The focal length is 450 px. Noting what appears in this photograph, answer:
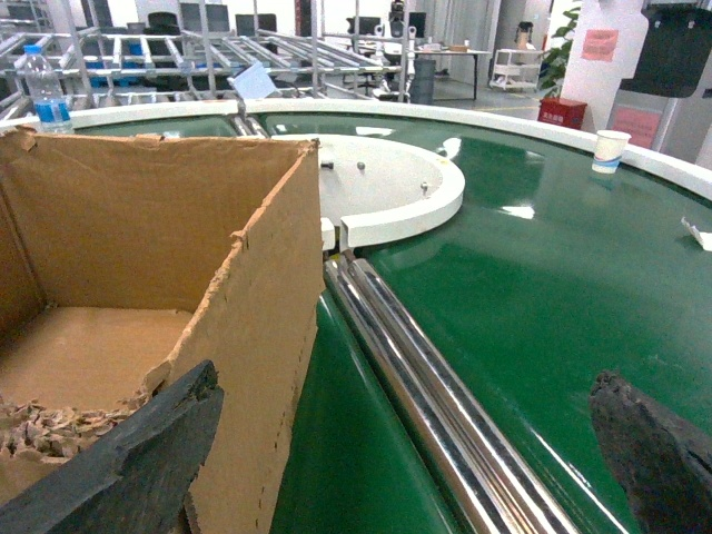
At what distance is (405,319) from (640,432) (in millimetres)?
429

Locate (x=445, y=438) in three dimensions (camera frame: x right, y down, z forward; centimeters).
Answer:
(6.6, 13.4, 36.5)

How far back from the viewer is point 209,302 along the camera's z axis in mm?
153

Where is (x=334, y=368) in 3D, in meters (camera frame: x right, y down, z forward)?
(-0.030, 0.092, 0.444)

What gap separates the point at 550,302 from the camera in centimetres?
56.7

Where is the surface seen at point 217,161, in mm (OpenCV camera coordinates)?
(-131, -102, 395)

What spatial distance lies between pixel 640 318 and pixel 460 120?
3.494 ft

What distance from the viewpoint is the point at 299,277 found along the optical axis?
34.7 cm

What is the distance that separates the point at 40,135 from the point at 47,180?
42 mm

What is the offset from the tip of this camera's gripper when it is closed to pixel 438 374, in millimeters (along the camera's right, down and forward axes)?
(63, 72, 332)

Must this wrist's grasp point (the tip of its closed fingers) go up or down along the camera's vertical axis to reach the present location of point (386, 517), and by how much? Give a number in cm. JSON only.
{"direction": "down", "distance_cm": 14.7}

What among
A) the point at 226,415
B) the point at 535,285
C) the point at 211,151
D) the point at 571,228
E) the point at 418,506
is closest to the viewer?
the point at 226,415

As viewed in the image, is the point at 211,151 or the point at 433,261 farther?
the point at 433,261

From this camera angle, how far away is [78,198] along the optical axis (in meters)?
0.423

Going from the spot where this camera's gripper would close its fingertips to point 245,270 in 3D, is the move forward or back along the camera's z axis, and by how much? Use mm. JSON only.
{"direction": "forward", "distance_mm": 95}

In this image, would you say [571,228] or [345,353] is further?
[571,228]

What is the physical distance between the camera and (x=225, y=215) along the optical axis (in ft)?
1.370

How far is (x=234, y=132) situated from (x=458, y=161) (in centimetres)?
64.6

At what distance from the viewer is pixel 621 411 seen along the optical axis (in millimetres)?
88

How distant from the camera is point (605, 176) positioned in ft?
3.299

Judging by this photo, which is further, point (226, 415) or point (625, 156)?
point (625, 156)

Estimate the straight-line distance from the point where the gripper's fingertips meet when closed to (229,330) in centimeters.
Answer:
9.9

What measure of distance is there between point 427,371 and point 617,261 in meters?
0.417

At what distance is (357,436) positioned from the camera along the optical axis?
1.223ft

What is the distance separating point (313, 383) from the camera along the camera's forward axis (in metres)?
0.425

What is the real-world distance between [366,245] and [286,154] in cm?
29.0

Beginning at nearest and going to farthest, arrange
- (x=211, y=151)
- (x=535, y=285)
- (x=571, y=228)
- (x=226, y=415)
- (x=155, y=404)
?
(x=155, y=404)
(x=226, y=415)
(x=211, y=151)
(x=535, y=285)
(x=571, y=228)
